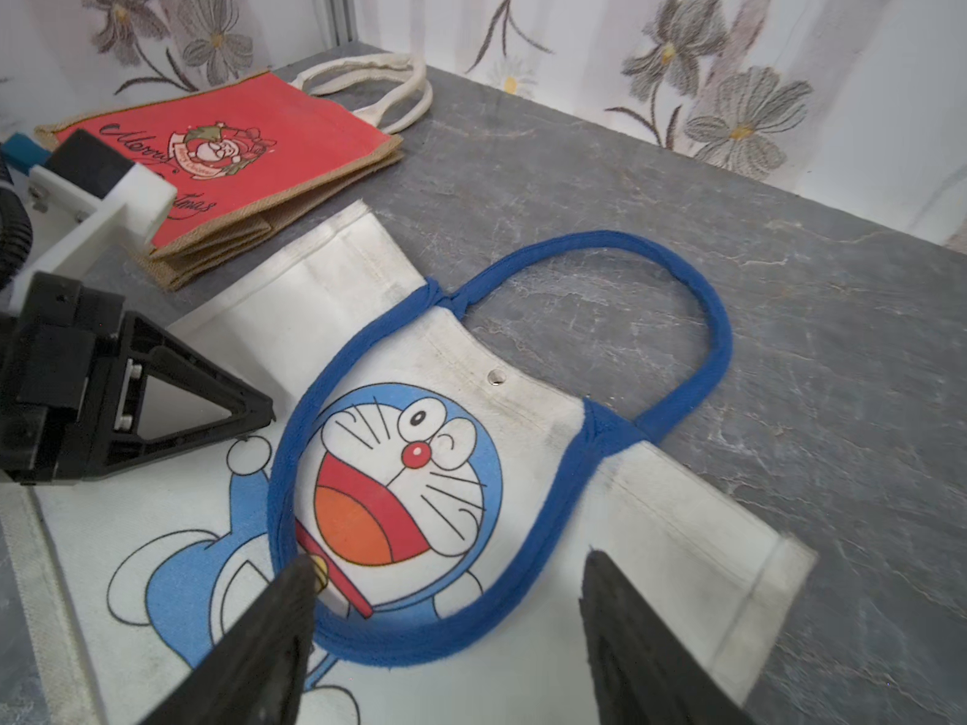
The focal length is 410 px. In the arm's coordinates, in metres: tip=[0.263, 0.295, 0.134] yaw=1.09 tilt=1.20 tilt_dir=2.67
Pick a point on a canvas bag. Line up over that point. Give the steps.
Canvas bag: pixel (143, 552)
Going straight down, the gripper lands at: (446, 659)
Gap right in the picture ~ -0.151 m
Gap up in the picture ~ 0.040 m
Picture right, in the arm's axes = (cos(yaw), sin(yaw)) = (cos(1.09), sin(1.09)) = (0.462, 0.887)
Picture up, in the arm's axes = (-sin(yaw), cos(yaw)) = (-0.887, 0.462)
Move = gap right * picture right + gap up * picture up = -0.151 * (0.462, 0.887) + 0.040 * (-0.887, 0.462) = (-0.105, -0.115) m
New position = tip + move = (0.263, 0.295) + (-0.105, -0.115) = (0.158, 0.180) m
Distance to move = sqrt((-0.105)**2 + (-0.115)**2) = 0.156 m
Lined up before the move (within 0.02 m)? 0.156 >= 0.02, so no
